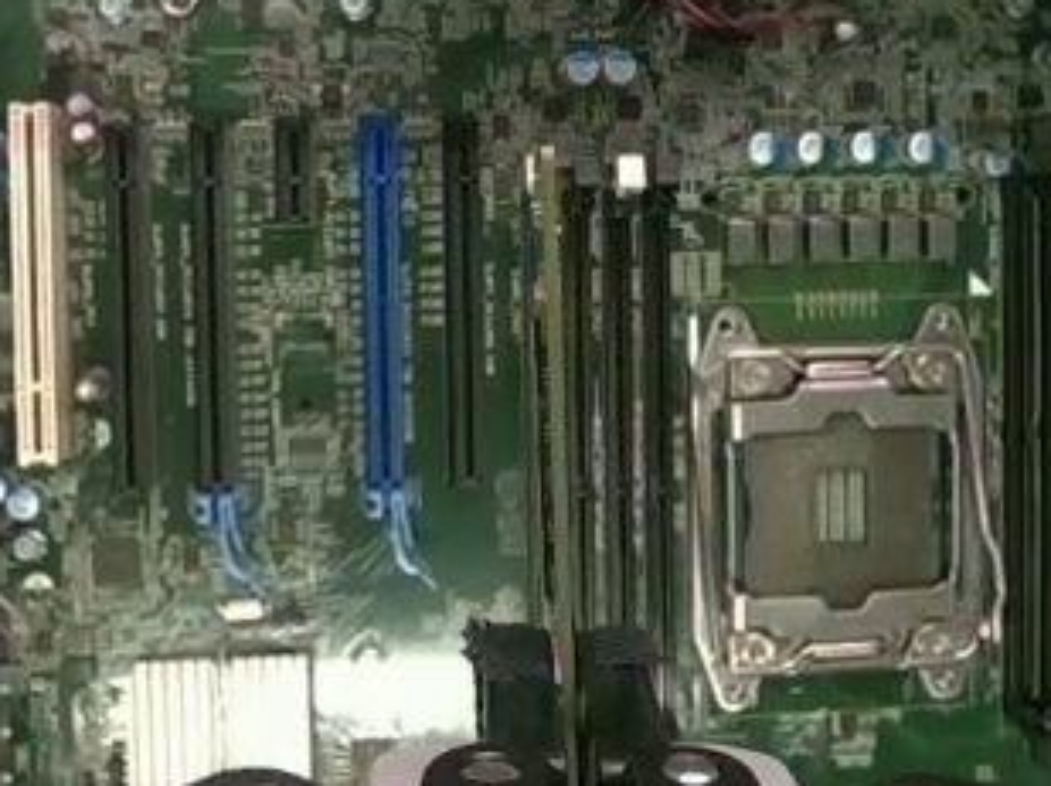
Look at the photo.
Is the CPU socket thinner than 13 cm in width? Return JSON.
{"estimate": true}

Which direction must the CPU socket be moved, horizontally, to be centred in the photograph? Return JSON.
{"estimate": "left"}

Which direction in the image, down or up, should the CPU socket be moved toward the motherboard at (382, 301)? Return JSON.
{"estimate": "up"}

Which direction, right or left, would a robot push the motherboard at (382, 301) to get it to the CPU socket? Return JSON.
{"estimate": "right"}

